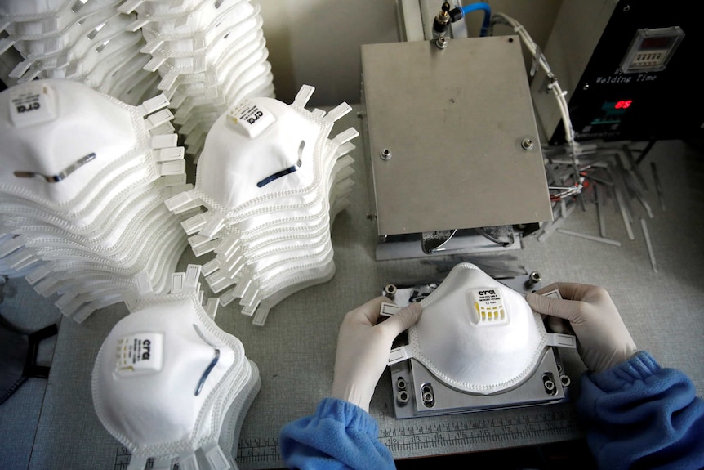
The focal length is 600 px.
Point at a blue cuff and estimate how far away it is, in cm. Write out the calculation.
Position in the image: (626, 373)
Edges: (594, 384), (656, 361)
Apparent size = √((656 − 594)² + (384 − 361)²) = 66 px
Real size ≈ 6.7 cm
Distance = focal length × real size ÷ apparent size = 600 × 6.7 ÷ 66 = 60.9 cm
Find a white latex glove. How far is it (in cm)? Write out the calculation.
Position in the image: (367, 349)
Edges: (341, 399), (389, 300)
Apparent size = √((389 − 341)² + (399 − 300)²) = 110 px
Real size ≈ 11.6 cm
Distance = focal length × real size ÷ apparent size = 600 × 11.6 ÷ 110 = 63.3 cm
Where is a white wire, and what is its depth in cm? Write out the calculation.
Position in the image: (554, 92)
Edges: (504, 14), (582, 187)
Apparent size = √((582 − 504)² + (187 − 14)²) = 190 px
Real size ≈ 22.6 cm
Distance = focal length × real size ÷ apparent size = 600 × 22.6 ÷ 190 = 71.4 cm
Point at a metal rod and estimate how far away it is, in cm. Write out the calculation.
Position in the image: (590, 237)
Edges: (557, 230), (620, 243)
Apparent size = √((620 − 557)² + (243 − 230)²) = 64 px
Real size ≈ 8.1 cm
Distance = focal length × real size ÷ apparent size = 600 × 8.1 ÷ 64 = 75.9 cm
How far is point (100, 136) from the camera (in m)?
0.54
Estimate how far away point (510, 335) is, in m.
0.61
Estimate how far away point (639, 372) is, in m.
0.61
